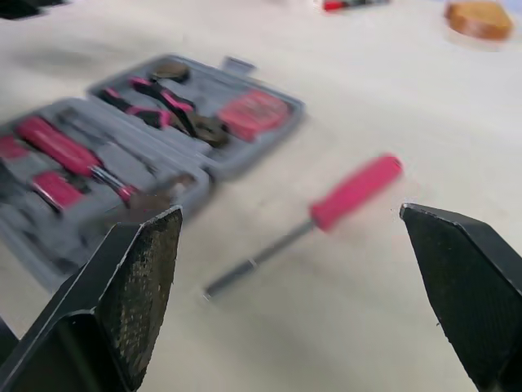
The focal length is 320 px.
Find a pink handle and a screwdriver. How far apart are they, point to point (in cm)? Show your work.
Pink handle: at (376, 175), depth ≈ 23.6 cm
Screwdriver: at (356, 189), depth ≈ 22.7 cm
Gap in the image plane ≈ 2.1 cm
Depth gap = 23.6 − 22.7 = 0.9 cm
Distance = √(gap in the image plane² + depth gap²) = √(2.1² + 0.9²) = 2.3 cm
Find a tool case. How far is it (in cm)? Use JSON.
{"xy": [59, 212], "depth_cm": 21.1}
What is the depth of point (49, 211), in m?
0.211
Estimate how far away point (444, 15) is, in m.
0.536
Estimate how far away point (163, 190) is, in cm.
22.4
